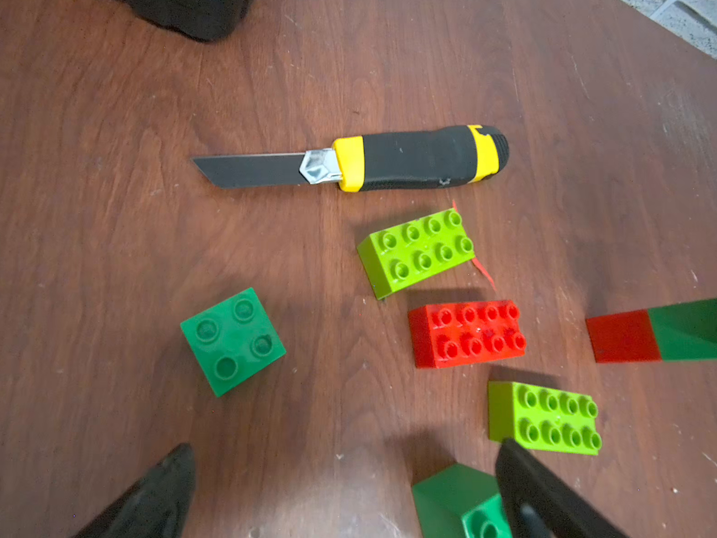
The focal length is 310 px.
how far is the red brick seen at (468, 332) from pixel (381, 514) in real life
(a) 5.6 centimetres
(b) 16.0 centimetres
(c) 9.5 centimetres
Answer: (c)
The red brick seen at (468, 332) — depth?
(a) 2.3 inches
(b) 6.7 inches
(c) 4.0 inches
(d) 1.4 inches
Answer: (b)
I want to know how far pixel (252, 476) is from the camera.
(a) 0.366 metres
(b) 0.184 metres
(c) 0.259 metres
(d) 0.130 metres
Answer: (d)
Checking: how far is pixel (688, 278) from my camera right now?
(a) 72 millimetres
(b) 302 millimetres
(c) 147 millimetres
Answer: (b)
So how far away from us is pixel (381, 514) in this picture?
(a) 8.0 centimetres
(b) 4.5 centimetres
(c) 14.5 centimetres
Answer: (c)
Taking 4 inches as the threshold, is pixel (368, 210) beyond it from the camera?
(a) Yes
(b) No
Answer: (a)
